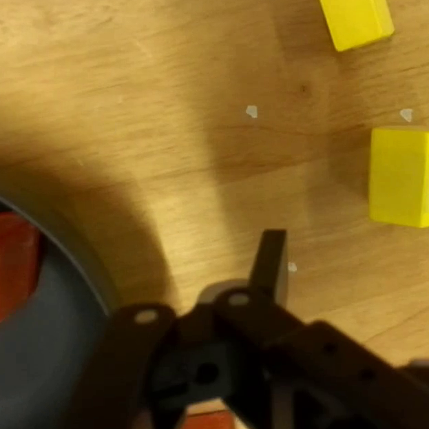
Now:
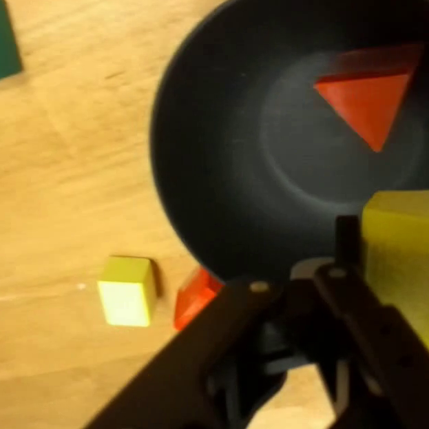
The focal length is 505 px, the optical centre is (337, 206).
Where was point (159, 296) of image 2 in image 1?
out of view
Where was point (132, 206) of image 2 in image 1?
out of view
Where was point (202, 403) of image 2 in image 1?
on the gripper
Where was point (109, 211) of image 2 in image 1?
out of view
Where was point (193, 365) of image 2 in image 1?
on the gripper
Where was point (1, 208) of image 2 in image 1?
out of view
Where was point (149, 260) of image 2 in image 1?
out of view
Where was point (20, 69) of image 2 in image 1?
out of view
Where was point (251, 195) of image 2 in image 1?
out of view
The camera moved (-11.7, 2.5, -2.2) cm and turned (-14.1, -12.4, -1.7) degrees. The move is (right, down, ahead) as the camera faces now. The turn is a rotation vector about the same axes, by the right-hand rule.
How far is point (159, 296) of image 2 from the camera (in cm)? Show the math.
Same point in image 1: out of view, so can't triangulate
Estimated depth ≈ 35.1 cm
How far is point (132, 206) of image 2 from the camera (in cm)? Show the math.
Same point in image 1: out of view, so can't triangulate
Estimated depth ≈ 32.0 cm
